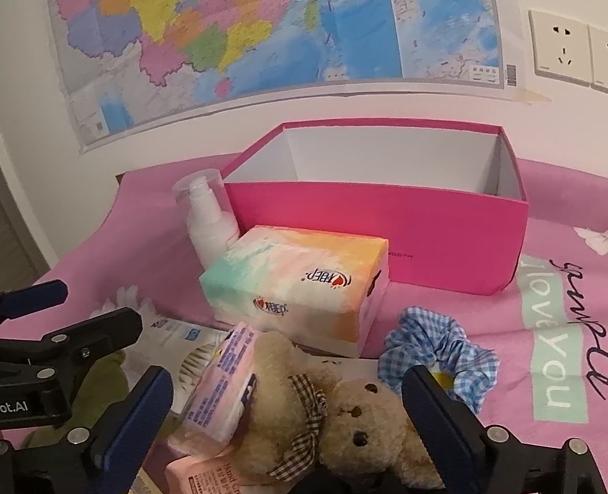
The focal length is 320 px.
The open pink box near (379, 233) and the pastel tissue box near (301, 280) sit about 8 centimeters from each other.
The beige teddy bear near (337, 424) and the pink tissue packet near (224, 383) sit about 6 centimeters from each other.
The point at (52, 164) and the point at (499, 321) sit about 117 centimeters from each other.
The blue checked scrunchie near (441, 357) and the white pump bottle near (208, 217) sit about 21 centimeters from each other.
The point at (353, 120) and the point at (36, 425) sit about 40 centimeters from each other.
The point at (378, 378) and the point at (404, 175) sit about 28 centimeters from each other.
